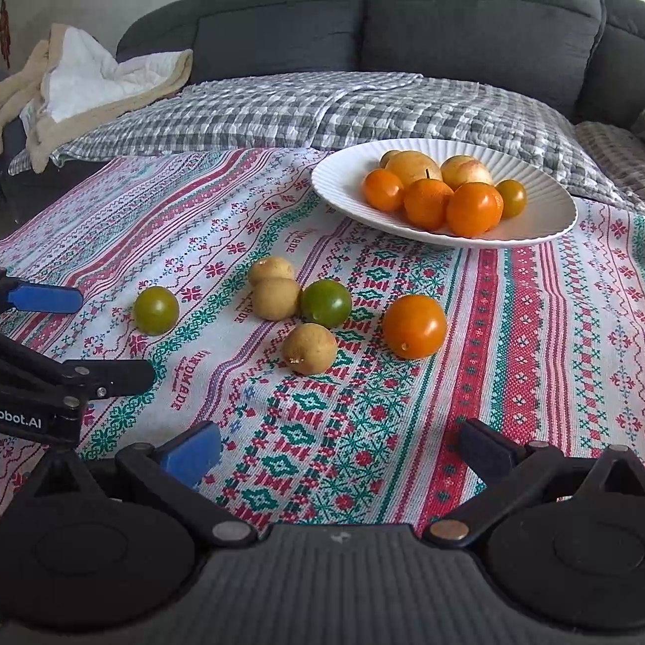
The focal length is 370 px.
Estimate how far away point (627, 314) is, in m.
0.196
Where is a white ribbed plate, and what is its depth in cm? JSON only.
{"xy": [547, 218], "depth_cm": 23.3}
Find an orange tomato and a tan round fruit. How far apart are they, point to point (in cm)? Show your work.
Orange tomato: pixel (415, 323), depth ≈ 17.3 cm
Tan round fruit: pixel (310, 346), depth ≈ 17.0 cm
Gap across the image ≈ 5.0 cm
Depth gap = 17.3 − 17.0 = 0.3 cm
Total distance = √(gap across the image² + depth gap²) = √(5.0² + 0.3²) = 5.0 cm
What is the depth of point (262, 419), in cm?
16.5
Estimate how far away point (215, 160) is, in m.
0.413
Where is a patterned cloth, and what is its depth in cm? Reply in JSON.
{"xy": [564, 348], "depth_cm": 18.2}
